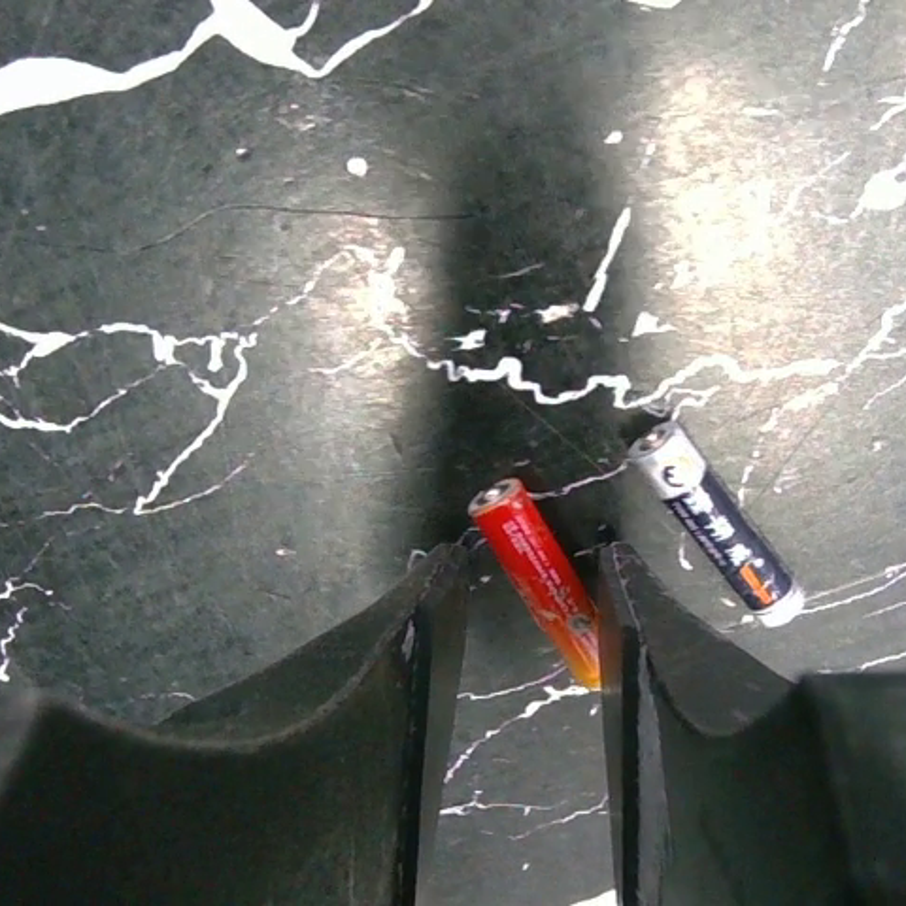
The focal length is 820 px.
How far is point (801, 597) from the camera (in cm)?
15.0
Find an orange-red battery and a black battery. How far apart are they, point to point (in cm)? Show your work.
Orange-red battery: at (536, 580), depth ≈ 14.6 cm
Black battery: at (718, 523), depth ≈ 14.0 cm
Difference in the image plane ≈ 3.3 cm
Depth difference = 14.6 - 14.0 = 0.6 cm
Distance = sqrt(difference in the image plane^2 + depth difference^2) = sqrt(3.3^2 + 0.6^2) = 3.4 cm
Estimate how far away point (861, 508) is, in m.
0.149
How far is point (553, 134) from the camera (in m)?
0.123
